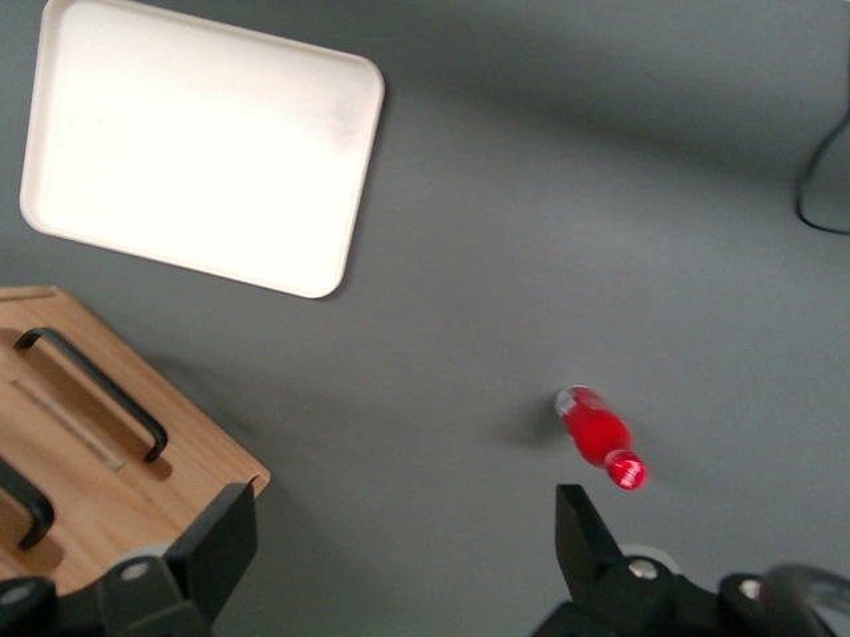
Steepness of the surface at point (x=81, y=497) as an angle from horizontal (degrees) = 88
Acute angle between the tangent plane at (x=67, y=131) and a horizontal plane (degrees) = 1
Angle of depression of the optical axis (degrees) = 82
